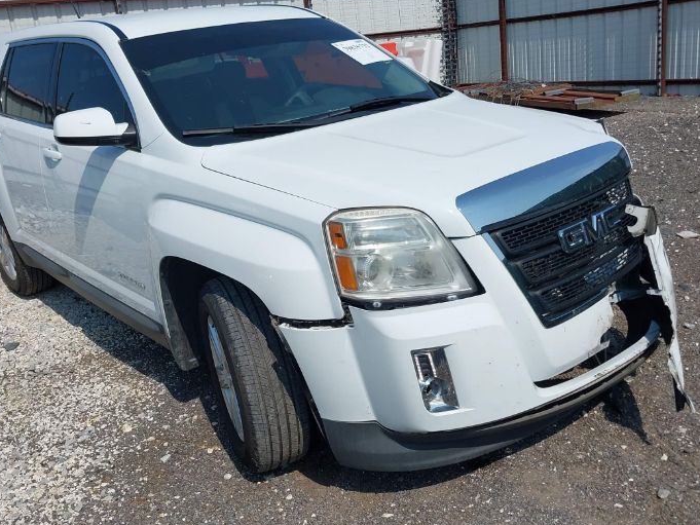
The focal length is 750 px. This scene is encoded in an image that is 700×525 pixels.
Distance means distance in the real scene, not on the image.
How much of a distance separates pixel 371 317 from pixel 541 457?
114cm

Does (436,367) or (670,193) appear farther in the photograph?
(670,193)

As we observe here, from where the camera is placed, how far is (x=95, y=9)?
1348 cm

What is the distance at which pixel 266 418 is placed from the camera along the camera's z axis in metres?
2.91

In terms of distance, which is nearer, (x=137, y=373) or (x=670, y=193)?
(x=137, y=373)

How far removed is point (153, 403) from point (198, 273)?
1.01 meters

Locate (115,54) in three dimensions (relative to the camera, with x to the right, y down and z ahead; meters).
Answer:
(-1.16, -1.02, 3.67)

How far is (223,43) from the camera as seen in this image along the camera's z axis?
381cm

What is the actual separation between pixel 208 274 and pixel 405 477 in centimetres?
119

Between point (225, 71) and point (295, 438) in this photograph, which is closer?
point (295, 438)

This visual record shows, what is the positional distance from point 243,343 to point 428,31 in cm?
1535

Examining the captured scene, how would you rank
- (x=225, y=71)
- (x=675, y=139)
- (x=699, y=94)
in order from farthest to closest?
(x=699, y=94), (x=675, y=139), (x=225, y=71)

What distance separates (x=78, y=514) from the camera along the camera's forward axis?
3.11 metres

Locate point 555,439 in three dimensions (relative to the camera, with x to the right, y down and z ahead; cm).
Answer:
(87, 75, 321)

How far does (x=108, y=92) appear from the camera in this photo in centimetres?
374

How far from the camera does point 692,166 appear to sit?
7.02m

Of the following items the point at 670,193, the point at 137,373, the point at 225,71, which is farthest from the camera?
the point at 670,193

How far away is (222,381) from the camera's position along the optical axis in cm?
321

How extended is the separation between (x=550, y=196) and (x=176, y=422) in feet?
7.11

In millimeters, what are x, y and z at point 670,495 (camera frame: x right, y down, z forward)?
(1178, 857, 2780)

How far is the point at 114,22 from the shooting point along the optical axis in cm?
401

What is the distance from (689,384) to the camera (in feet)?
11.3

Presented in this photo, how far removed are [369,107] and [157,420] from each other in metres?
1.89
